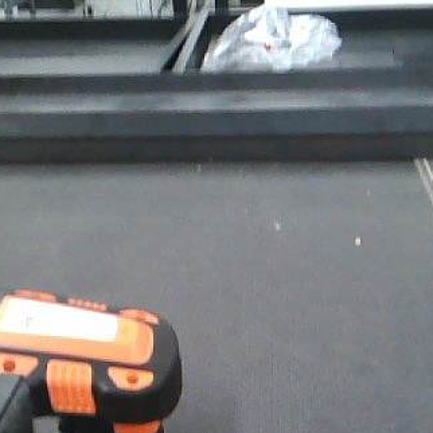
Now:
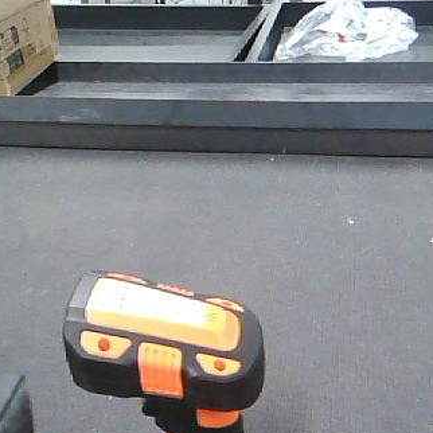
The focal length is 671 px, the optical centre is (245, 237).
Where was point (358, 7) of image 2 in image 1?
[282, 15]
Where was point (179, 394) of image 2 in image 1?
[92, 410]
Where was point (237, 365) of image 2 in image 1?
[150, 377]
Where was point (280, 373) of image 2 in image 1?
[208, 380]
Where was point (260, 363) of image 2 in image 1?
[175, 374]
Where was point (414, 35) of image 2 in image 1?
[338, 42]
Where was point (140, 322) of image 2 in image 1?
[48, 340]
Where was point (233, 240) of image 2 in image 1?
[160, 249]
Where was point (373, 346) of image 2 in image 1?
[300, 348]
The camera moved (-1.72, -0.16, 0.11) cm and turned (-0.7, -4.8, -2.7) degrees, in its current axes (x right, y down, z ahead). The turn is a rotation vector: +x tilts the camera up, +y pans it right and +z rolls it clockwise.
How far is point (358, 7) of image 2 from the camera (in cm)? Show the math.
Same point in image 1: (282, 15)
Lens distortion: small
With the camera's turn undone = (282, 15) rotated by (0.7, 4.8, 2.7) degrees = (350, 7)
Shift in x = 350 − 358 = -8 px, too small to triangulate
Estimated depth ≈ 164.3 cm
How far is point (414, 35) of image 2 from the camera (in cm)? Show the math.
Same point in image 1: (338, 42)
Lens distortion: small
With the camera's turn undone = (338, 42) rotated by (0.7, 4.8, 2.7) degrees = (406, 36)
Shift in x = 406 − 414 = -8 px, too small to triangulate
Estimated depth ≈ 160.7 cm
